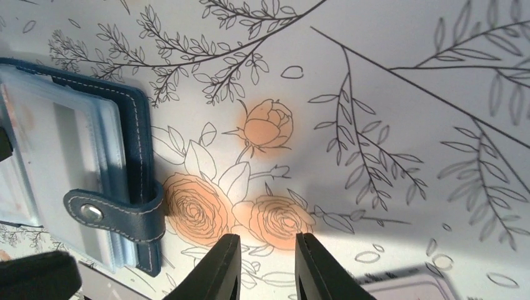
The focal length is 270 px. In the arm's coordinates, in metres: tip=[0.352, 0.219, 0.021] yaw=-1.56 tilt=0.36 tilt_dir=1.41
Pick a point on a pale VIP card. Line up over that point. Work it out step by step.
Pale VIP card: pixel (422, 287)
Where the gripper would land: (283, 226)
Gap right in the image ≈ 0.051 m
Gap up in the image ≈ -0.011 m
Image right, in the arm's axes = (cos(yaw), sin(yaw)) = (cos(-1.56), sin(-1.56)) = (0.011, -1.000)
Image up, in the arm's axes = (-sin(yaw), cos(yaw)) = (1.000, 0.011)
Move = gap right × image right + gap up × image up = 0.051 × (0.011, -1.000) + (-0.011) × (1.000, 0.011) = (-0.010, -0.051) m
Target = tip + move = (0.352, 0.219) + (-0.010, -0.051) = (0.342, 0.168) m
Length of the move = √((-0.010)² + (-0.051)²) = 0.052 m
Lined up before the move (within 0.02 m)? 0.052 ≥ 0.02, so no
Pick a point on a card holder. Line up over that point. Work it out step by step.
Card holder: pixel (129, 219)
Where the gripper would land: (283, 226)
Gap right in the image ≈ -0.060 m
Gap up in the image ≈ 0.003 m
Image right, in the arm's axes = (cos(yaw), sin(yaw)) = (cos(-1.56), sin(-1.56)) = (0.011, -1.000)
Image up, in the arm's axes = (-sin(yaw), cos(yaw)) = (1.000, 0.011)
Move = gap right × image right + gap up × image up = -0.060 × (0.011, -1.000) + 0.003 × (1.000, 0.011) = (0.002, 0.060) m
Target = tip + move = (0.352, 0.219) + (0.002, 0.060) = (0.354, 0.279) m
Length of the move = √(0.002² + 0.060²) = 0.060 m
Lined up before the move (within 0.02 m)? 0.060 ≥ 0.02, so no
